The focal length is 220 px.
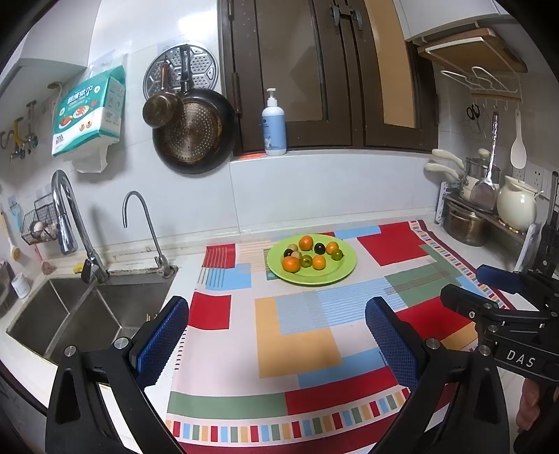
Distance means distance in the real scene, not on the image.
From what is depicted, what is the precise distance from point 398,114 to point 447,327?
0.654 m

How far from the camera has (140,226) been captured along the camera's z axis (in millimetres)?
567

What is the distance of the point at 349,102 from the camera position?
53.2 cm

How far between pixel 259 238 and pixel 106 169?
0.526 metres

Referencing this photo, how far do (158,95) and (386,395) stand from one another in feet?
2.250

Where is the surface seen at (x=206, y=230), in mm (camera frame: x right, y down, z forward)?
(-205, -20, 600)

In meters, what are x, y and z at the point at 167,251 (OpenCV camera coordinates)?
(-0.337, 0.046, 0.596)

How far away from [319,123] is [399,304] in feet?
1.701

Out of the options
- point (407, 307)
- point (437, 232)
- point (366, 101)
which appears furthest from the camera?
point (437, 232)

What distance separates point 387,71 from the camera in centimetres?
48.2

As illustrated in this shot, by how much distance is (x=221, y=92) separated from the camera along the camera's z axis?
43.4cm

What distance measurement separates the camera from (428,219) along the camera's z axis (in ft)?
2.115

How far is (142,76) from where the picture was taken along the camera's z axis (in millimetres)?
367

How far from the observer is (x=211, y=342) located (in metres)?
0.326

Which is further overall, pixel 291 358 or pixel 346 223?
pixel 346 223

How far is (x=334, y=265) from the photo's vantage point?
1.619 ft
